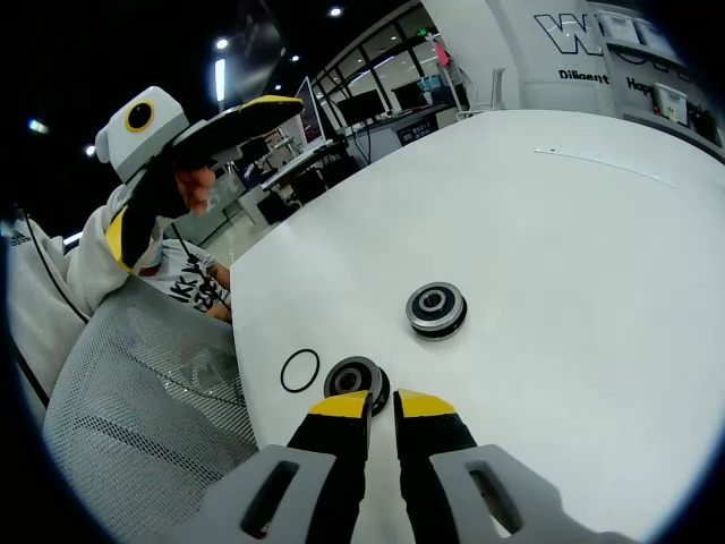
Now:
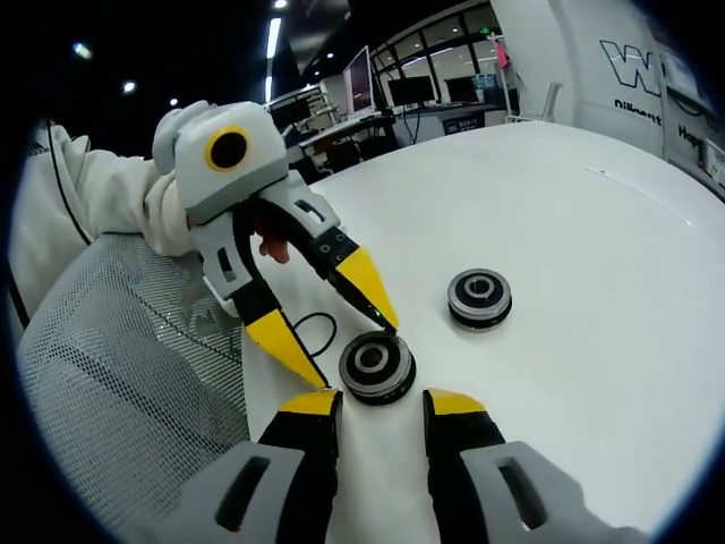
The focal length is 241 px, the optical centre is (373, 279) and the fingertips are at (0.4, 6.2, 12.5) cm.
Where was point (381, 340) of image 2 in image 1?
[354, 365]
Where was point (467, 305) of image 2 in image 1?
[423, 319]
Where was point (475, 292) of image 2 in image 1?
[429, 307]
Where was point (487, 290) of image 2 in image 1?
[440, 302]
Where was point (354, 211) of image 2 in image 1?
[320, 246]
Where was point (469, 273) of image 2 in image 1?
[422, 290]
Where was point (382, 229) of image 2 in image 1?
[344, 257]
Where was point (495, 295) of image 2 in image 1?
[448, 304]
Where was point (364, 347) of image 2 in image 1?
[341, 373]
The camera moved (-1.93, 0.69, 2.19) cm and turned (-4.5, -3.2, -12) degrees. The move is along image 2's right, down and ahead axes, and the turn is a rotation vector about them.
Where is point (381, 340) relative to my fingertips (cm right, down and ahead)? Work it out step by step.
Same point in image 1: (354, 365)
Lens distortion: too large to triangulate
Depth by eye ~ 13.2 cm
Right of the camera ~ 0.5 cm
Down from the camera ~ 3.5 cm
From the fingertips = (right, down, depth) - fingertips = (0.5, 3.5, 13.2) - (0.4, 6.2, 12.5) = (0.1, -2.7, 0.7) cm
Between the fingers? no
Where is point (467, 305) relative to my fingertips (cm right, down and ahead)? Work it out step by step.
Same point in image 1: (423, 319)
Lens distortion: too large to triangulate
Depth by eye ~ 13.4 cm
Right of the camera ~ 5.6 cm
Down from the camera ~ 1.6 cm
From the fingertips = (right, down, depth) - fingertips = (5.6, 1.6, 13.4) - (0.4, 6.2, 12.5) = (5.2, -4.6, 0.9) cm
Between the fingers? no
